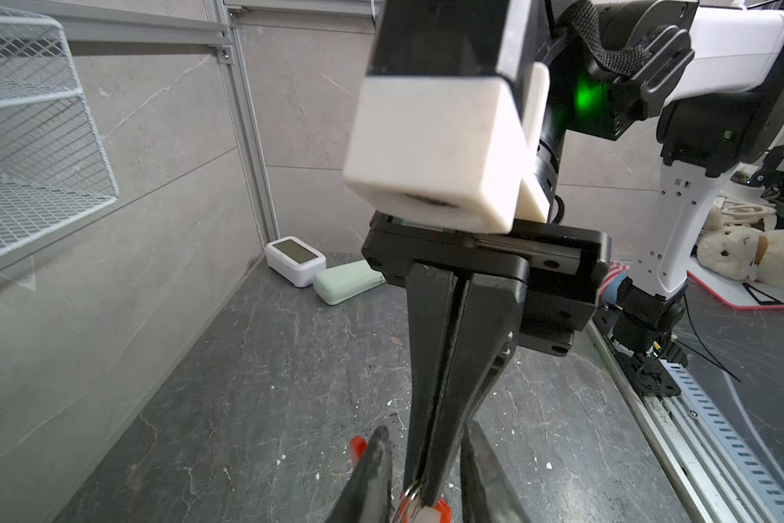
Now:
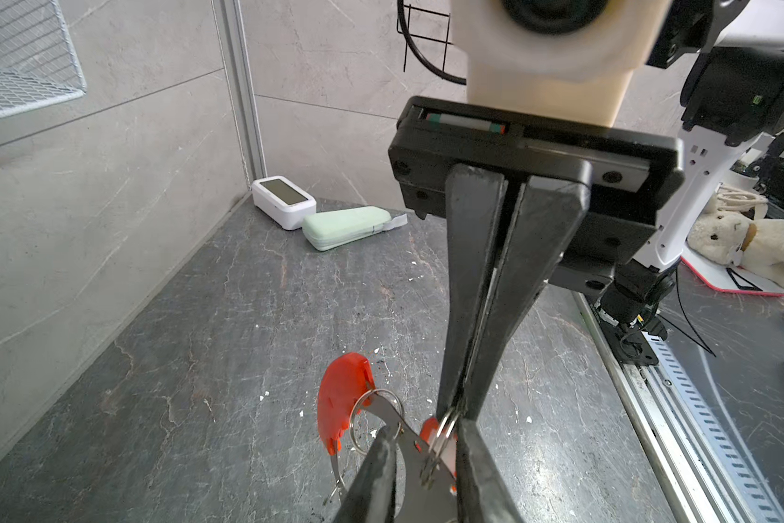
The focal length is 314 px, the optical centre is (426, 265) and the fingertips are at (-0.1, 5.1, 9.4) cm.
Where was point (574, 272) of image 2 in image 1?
[537, 339]
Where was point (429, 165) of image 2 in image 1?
[396, 260]
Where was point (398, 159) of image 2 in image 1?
[370, 256]
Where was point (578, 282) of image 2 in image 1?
[544, 347]
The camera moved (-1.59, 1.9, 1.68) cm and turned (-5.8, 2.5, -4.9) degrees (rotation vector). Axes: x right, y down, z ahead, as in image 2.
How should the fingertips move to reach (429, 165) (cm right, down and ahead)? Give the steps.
Same point in image 1: (396, 260)
Lens distortion: small, but non-square pixels can throw off triangulation
Depth by eye ~ 11.5 cm
Right of the camera ~ 0.1 cm
Down from the camera ~ -3.4 cm
Offset = (right, down, depth) - fingertips = (0.1, -3.4, 11.5) - (-0.1, 5.1, 9.4) = (0.2, -8.5, 2.1) cm
Is that point where the fingertips would close? no
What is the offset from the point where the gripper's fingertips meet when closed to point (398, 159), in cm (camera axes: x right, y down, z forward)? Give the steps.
Same point in image 1: (370, 256)
Lens distortion: small, but non-square pixels can throw off triangulation
Depth by eye ~ 11.8 cm
Right of the camera ~ -1.1 cm
Down from the camera ~ -3.7 cm
Offset = (right, down, depth) - fingertips = (-1.1, -3.7, 11.8) - (-0.1, 5.1, 9.4) = (-1.0, -8.8, 2.4) cm
Is that point where the fingertips would close? no
